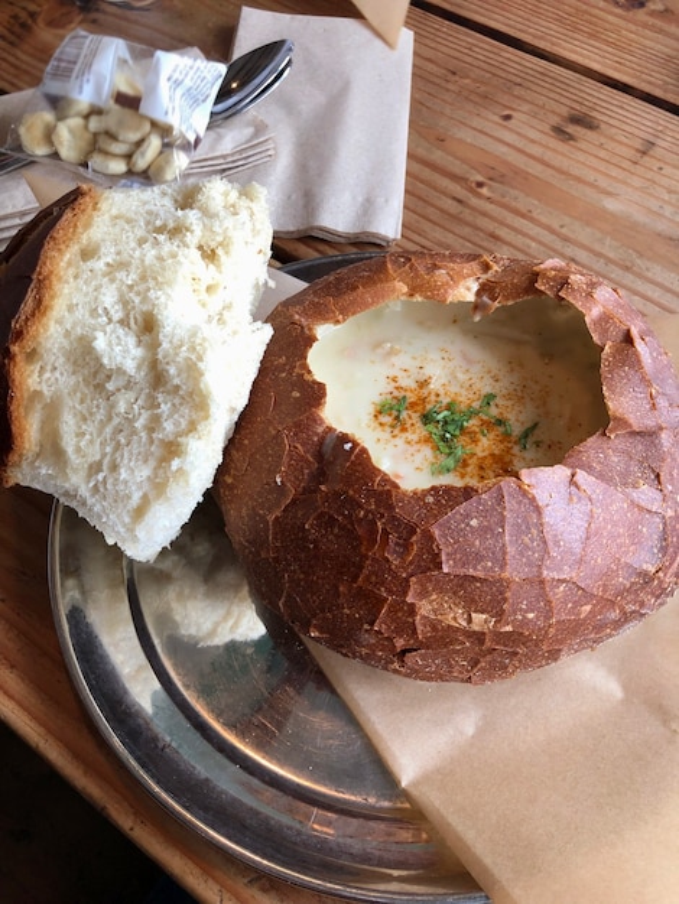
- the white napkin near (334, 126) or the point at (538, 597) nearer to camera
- Between the white napkin near (334, 126) and the point at (538, 597), the one that comes first in depth is the point at (538, 597).
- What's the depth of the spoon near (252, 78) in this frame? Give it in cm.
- The distance from the camera to the spoon near (252, 78) is 66.1 cm.
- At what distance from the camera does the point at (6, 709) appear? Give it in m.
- The distance between the lens and the point at (6, 709) is 0.521 m.
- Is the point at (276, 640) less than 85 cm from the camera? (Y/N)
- Y
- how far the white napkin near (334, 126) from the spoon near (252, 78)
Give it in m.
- In the real scene, the white napkin near (334, 126) and the spoon near (252, 78) are separated by 0.047 m, point to point.
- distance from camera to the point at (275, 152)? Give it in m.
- The range from the camera to the point at (275, 152) is 0.657 m.
